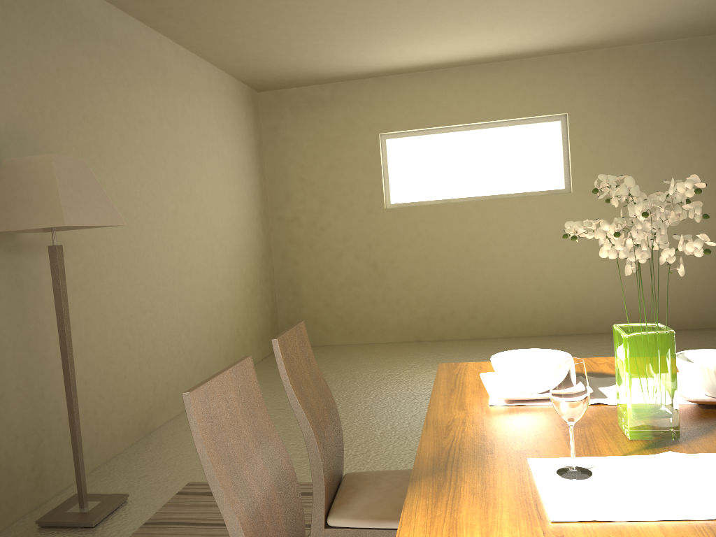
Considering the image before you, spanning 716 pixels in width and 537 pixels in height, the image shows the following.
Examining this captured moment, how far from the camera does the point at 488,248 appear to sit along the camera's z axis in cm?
682

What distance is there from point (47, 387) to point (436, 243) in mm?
4469

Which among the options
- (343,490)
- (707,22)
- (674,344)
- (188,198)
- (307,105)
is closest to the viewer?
(674,344)

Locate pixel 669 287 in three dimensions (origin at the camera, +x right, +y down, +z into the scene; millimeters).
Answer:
(3273, 202, 6514)

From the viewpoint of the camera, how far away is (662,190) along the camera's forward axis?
21.2 ft

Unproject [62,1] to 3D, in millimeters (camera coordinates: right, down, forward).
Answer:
(-1782, -1613, 3739)

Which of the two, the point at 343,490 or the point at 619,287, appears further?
the point at 619,287

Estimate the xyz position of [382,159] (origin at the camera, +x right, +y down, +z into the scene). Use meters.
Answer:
(0.27, -1.24, 7.05)

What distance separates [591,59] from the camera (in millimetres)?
6487

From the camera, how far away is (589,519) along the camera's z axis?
1.06 m

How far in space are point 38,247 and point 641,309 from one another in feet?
18.9

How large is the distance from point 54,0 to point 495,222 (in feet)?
15.3

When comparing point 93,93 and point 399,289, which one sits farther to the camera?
point 399,289

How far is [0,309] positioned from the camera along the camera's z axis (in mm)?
3091

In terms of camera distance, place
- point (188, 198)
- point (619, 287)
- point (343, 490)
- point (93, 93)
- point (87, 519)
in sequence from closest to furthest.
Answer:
point (343, 490) → point (87, 519) → point (93, 93) → point (188, 198) → point (619, 287)

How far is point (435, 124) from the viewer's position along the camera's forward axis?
6.83 m

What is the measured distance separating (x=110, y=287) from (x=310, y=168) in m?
3.51

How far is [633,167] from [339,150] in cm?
316

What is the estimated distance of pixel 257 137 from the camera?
704 centimetres

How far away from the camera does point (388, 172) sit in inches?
278

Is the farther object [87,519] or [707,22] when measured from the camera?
[707,22]

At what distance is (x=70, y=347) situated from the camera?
3.09m

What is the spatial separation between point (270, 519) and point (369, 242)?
226 inches
